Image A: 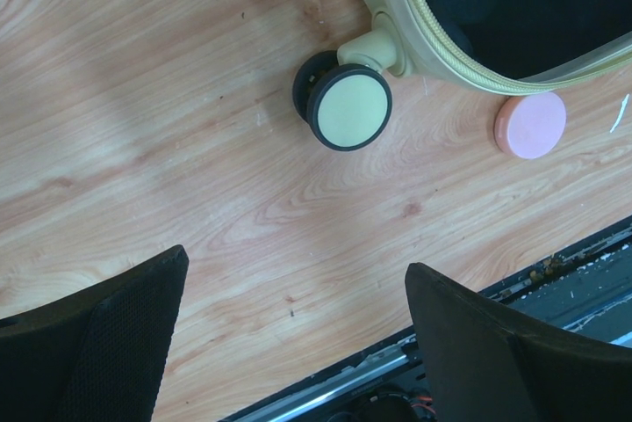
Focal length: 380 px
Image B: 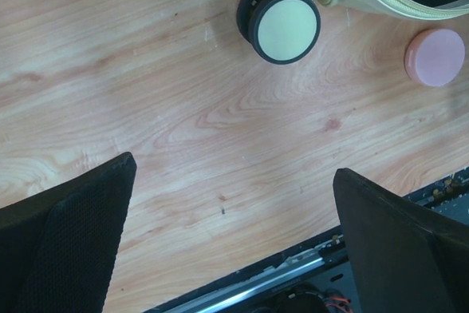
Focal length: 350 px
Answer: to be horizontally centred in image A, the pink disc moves left.
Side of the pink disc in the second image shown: right.
